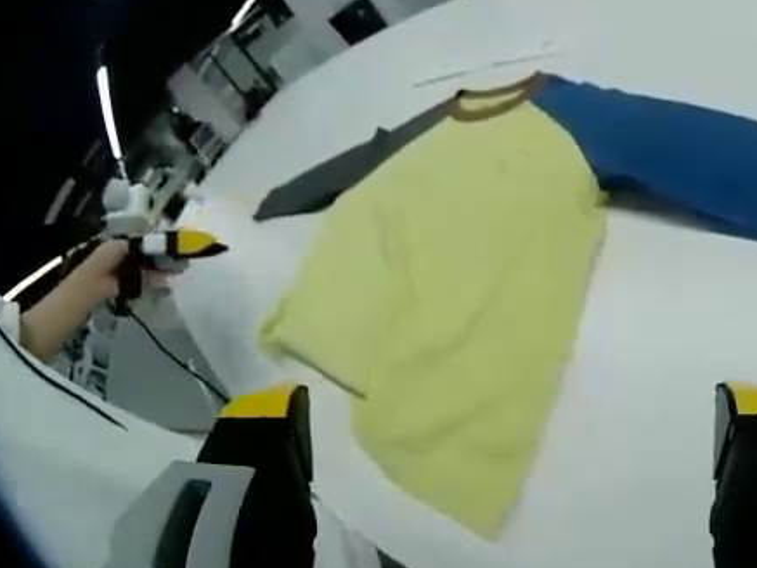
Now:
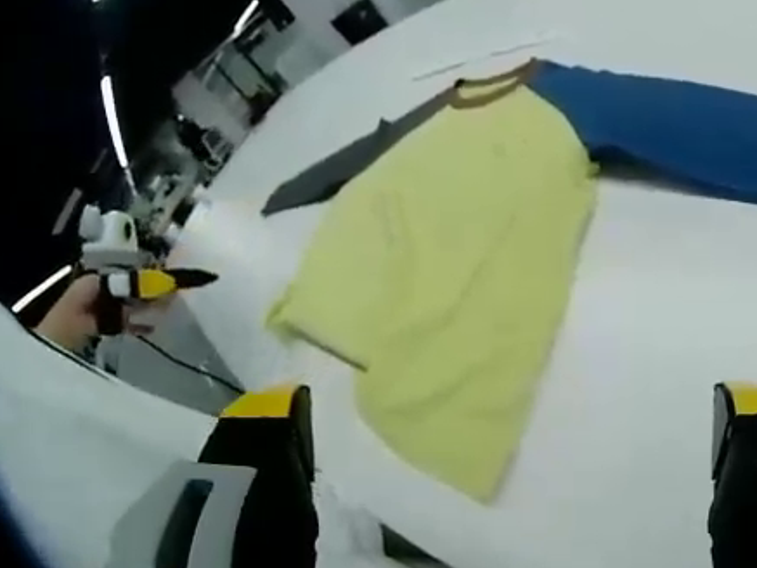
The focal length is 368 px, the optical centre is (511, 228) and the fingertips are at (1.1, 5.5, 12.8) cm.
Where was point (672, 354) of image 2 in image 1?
[680, 392]
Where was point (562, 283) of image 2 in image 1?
[569, 317]
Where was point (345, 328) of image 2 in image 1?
[341, 351]
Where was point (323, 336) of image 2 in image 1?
[317, 358]
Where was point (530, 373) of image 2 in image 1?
[536, 411]
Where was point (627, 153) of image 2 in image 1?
[639, 182]
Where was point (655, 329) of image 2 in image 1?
[664, 368]
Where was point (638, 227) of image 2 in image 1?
[648, 262]
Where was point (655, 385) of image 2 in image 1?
[662, 422]
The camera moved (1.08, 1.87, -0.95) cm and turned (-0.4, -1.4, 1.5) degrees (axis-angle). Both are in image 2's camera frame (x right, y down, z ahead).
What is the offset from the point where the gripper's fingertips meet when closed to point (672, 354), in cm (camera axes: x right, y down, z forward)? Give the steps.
Match in image 1: (680, 392)
Lens distortion: too large to triangulate
Estimated depth ~ 17.6 cm
Right of the camera ~ 8.7 cm
Down from the camera ~ 6.8 cm
From the fingertips = (right, down, depth) - fingertips = (8.7, 6.8, 17.6) - (1.1, 5.5, 12.8) = (7.6, 1.3, 4.8) cm
Between the fingers? no
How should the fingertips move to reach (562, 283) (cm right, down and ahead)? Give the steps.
Match in image 1: (569, 317)
Lens distortion: too large to triangulate
Estimated depth ~ 23.5 cm
Right of the camera = (x - centre x) * depth / focal length = (562 - 511) * 23.5 / 368 = 3.3 cm
Down from the camera = (y - centre y) * depth / focal length = (283 - 228) * 23.5 / 368 = 3.5 cm
From the fingertips = (right, down, depth) - fingertips = (3.3, 3.5, 23.5) - (1.1, 5.5, 12.8) = (2.2, -2.0, 10.7) cm
Between the fingers? no
